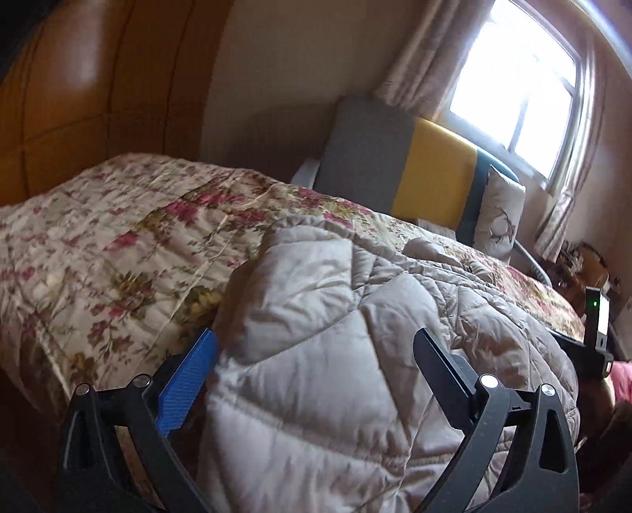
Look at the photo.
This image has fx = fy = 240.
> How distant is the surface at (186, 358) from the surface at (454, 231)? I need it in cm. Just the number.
129.5
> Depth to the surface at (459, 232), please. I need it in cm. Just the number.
109.8
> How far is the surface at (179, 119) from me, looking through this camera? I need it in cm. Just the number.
95.0
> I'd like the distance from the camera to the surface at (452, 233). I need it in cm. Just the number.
105.8
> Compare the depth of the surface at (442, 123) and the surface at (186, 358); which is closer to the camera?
surface at (186, 358)
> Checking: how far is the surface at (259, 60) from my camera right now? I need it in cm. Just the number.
92.2
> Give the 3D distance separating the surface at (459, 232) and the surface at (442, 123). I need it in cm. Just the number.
65.3
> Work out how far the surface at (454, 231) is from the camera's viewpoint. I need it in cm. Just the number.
110.6
